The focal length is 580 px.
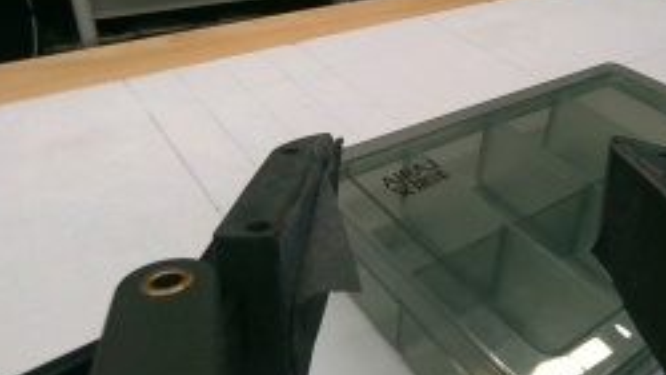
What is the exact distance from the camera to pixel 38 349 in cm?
22.2

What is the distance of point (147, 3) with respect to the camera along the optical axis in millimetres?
1616

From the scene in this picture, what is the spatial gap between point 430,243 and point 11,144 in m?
0.241

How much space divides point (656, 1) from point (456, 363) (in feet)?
1.709

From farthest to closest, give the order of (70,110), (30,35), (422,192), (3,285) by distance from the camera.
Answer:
(30,35), (70,110), (3,285), (422,192)

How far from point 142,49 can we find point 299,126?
186 mm

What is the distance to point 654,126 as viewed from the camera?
10.87 inches

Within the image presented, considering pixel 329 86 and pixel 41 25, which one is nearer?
pixel 329 86

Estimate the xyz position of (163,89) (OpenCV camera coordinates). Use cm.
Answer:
(-10.4, -6.2, 37.5)

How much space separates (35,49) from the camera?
1627mm

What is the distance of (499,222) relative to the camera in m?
0.208

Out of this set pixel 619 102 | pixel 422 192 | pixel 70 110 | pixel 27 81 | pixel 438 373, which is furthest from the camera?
pixel 27 81

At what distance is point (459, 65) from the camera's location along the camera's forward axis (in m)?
0.407

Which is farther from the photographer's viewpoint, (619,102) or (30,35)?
(30,35)

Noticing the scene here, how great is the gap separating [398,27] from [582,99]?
0.199 m

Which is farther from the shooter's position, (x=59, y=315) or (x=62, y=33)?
(x=62, y=33)

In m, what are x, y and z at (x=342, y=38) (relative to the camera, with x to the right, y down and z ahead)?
(0.008, -0.114, 0.441)

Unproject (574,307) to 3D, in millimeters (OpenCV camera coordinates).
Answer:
(74, 37, 170)

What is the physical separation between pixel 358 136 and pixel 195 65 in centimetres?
13.9

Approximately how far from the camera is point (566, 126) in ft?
0.943

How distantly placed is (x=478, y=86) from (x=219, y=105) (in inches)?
6.64

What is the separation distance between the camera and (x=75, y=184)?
298 mm

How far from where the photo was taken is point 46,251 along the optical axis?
0.262 meters
